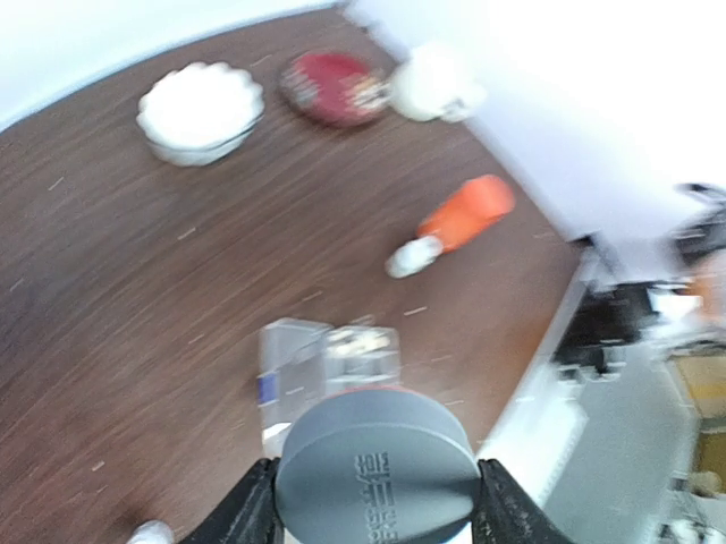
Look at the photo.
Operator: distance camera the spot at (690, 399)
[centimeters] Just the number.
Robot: 65.7
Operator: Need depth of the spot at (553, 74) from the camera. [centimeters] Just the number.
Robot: 53.4
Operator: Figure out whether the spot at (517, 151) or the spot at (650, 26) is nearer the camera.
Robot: spot at (650, 26)
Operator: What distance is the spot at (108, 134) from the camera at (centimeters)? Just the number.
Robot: 36.4
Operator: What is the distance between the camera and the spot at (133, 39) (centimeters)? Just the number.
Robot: 40.3
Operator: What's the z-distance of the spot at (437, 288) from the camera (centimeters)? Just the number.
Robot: 47.8
